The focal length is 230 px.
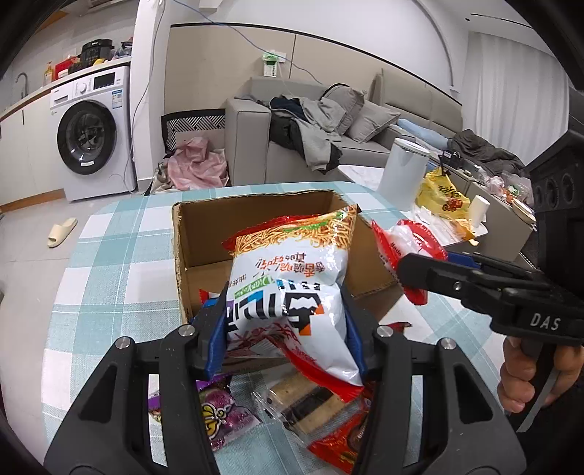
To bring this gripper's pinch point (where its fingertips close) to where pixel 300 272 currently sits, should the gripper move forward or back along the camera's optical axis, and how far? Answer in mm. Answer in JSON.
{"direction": "back", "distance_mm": 43}

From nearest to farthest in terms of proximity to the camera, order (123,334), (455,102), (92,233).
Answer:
(123,334) < (92,233) < (455,102)

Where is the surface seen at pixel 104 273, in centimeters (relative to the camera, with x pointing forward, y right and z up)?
(24.5, -26.4, -6.4)

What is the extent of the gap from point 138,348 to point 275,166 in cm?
128.3

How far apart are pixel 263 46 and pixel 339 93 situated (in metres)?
0.768

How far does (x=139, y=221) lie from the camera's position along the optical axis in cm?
35.1

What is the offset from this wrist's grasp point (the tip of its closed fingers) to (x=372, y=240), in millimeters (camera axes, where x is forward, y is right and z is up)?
(98, 93, 23)

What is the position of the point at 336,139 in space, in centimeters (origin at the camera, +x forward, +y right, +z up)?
(137.8, 33.5, 59.9)

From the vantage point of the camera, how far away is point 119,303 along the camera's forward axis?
216 millimetres

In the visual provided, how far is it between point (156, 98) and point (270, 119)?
2.862 feet

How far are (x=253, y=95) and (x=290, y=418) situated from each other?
1.857 meters

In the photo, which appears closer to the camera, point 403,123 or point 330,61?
point 330,61

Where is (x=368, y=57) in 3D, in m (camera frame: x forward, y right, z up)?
(1.650, 0.835, 1.731)

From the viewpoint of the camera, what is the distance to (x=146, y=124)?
3.524 ft

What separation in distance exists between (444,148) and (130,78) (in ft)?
8.972

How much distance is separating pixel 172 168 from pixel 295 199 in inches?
55.26

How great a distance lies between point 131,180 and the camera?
119.8 centimetres

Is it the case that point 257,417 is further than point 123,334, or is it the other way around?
point 123,334

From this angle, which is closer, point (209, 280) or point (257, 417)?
point (257, 417)

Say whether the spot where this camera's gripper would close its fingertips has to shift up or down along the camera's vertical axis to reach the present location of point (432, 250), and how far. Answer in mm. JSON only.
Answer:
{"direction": "up", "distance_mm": 20}

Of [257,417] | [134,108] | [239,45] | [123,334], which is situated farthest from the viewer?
[239,45]

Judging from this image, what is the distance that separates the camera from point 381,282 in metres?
0.220

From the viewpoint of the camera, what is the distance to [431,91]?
6.465 ft

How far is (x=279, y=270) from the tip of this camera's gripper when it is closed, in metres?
0.046

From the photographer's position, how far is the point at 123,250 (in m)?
0.289

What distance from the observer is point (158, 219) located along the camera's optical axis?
36.3 cm

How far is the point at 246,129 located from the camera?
108.3 centimetres
